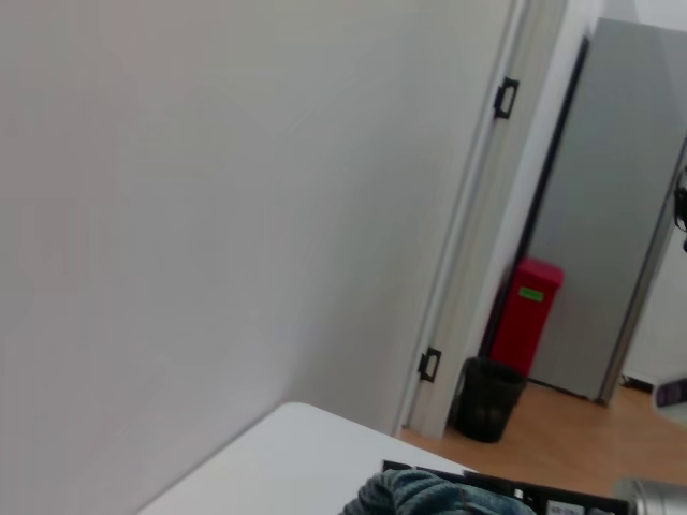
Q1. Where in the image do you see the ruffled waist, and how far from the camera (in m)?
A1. Not in this picture

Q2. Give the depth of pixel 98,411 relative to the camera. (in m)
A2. 0.45

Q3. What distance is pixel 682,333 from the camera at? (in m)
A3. 3.17

